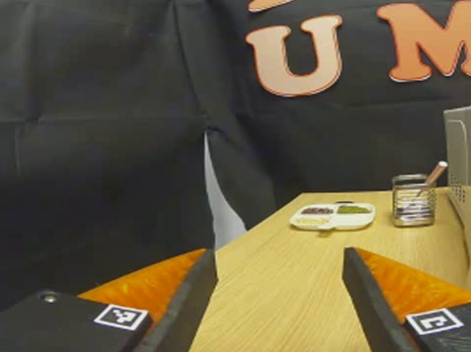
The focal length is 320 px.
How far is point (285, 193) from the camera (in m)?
1.120
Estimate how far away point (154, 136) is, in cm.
93.9
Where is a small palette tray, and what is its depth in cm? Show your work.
Position in the image: (321, 217)
Endpoints: (290, 218), (374, 214)
Apparent span = √((374 − 290)² + (218 − 214)²) = 84 px
Physical span ≈ 17.3 cm
Depth = focal length × physical span / apparent span = 320 × 17.3 / 84 = 65.9 cm
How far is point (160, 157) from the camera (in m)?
0.946
